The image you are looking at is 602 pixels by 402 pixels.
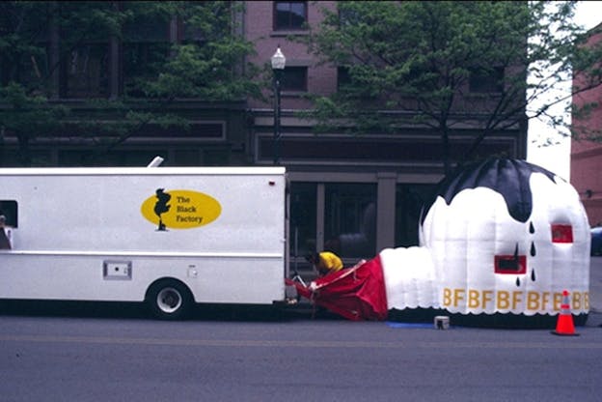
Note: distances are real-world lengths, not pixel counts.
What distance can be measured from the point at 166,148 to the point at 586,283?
13905mm

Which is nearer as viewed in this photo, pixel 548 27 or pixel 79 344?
pixel 79 344

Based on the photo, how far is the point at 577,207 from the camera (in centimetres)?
1225

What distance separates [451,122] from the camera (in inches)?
838

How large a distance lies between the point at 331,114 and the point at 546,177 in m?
7.64

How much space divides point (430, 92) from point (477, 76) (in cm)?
195

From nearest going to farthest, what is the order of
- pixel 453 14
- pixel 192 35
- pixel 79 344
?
1. pixel 79 344
2. pixel 453 14
3. pixel 192 35

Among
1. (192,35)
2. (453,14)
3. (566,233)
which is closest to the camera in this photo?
(566,233)

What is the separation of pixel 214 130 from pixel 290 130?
2436 millimetres

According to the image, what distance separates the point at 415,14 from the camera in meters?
17.5

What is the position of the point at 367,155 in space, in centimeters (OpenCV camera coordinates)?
(213, -147, 2192)

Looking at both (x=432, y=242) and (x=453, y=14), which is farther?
(x=453, y=14)

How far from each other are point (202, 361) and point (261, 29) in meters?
15.3

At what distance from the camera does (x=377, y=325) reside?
1242 centimetres

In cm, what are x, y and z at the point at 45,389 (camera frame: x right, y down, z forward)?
(-275, 203, 733)

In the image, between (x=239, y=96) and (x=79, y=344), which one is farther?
(x=239, y=96)

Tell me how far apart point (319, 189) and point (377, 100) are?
11.8 feet

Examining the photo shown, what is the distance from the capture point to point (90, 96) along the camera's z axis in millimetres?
21844

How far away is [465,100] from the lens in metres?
20.0

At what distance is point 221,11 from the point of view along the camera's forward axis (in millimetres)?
19344

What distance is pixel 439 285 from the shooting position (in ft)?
40.3

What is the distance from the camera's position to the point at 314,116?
19.3m

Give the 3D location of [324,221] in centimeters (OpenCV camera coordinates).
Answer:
(78, 68, 2239)
